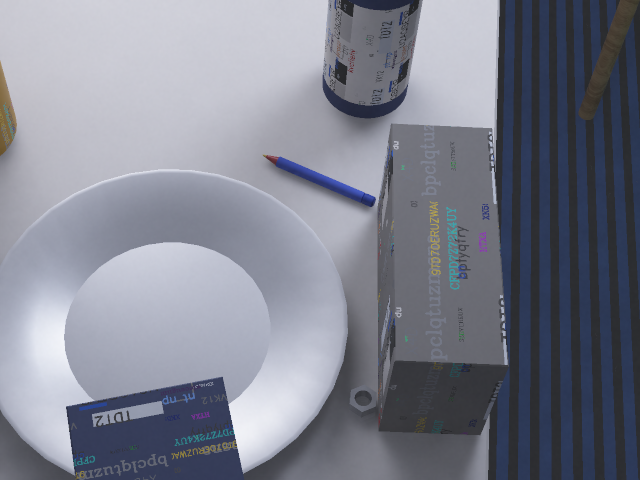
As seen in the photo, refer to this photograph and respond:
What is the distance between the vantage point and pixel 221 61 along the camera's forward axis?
873 millimetres

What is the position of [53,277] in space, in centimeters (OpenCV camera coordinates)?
(-17.1, 2.4, 75.8)

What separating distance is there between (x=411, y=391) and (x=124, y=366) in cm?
18.4

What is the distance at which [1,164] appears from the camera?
81.5cm

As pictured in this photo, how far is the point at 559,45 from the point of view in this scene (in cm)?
213.2

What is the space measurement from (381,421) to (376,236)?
5.60 inches

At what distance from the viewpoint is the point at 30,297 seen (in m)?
0.747

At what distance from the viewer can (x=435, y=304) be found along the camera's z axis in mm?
662

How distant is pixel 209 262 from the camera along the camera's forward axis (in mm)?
777

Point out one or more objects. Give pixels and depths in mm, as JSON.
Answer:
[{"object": "plate", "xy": [170, 308], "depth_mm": 757}, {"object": "nut", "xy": [366, 393], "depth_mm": 731}]

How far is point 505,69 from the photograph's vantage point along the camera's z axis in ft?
6.876

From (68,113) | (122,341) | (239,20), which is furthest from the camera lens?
(239,20)

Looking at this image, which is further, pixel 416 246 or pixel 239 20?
pixel 239 20

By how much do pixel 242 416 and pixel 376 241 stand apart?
15.8cm

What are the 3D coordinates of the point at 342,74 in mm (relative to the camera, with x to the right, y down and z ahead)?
(16, -115, 820)

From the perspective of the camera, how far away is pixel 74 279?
763 mm

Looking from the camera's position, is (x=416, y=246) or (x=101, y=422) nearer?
(x=101, y=422)

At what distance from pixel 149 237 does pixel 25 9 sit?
0.756ft
